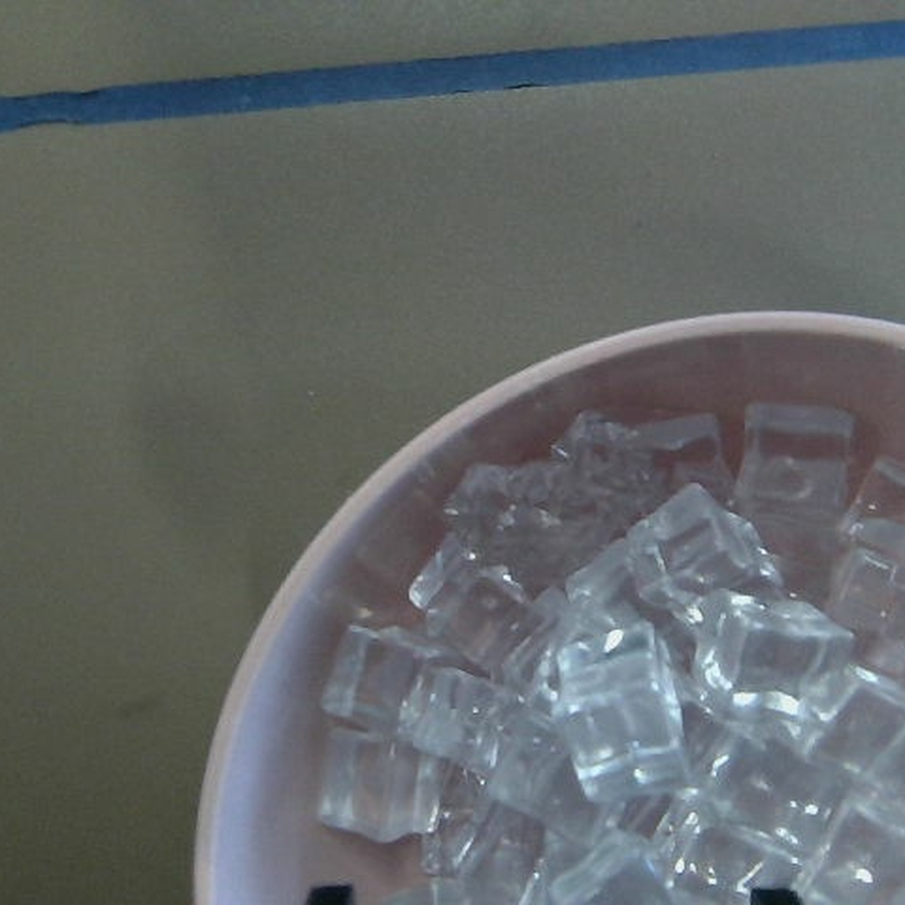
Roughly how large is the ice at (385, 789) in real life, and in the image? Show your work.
Real size ≈ 2.7 cm
Opposite edges: (324, 776), (438, 801)
Size in pixels = √((438 − 324)² + (801 − 776)²) = 117 px
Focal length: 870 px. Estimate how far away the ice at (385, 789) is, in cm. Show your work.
Depth = focal length × real size ÷ size in pixels = 870 × 2.7 ÷ 117 = 20.1 cm
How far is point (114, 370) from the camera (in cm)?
25.1
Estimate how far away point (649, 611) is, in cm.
19.4
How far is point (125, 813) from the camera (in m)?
0.256
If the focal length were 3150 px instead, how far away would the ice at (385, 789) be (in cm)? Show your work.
Depth = focal length × real size ÷ size in pixels = 3150 × 2.7 ÷ 117 = 72.7 cm
